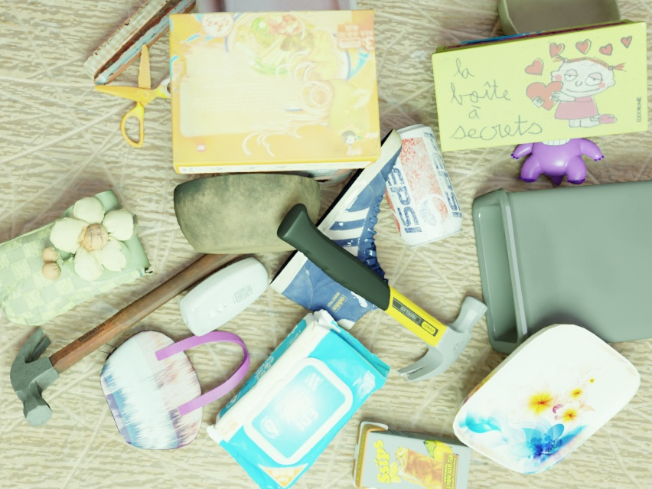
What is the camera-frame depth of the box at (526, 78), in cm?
80.9
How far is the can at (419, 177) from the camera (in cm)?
84.3
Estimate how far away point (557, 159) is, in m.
0.841
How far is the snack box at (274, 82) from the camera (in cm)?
68.6
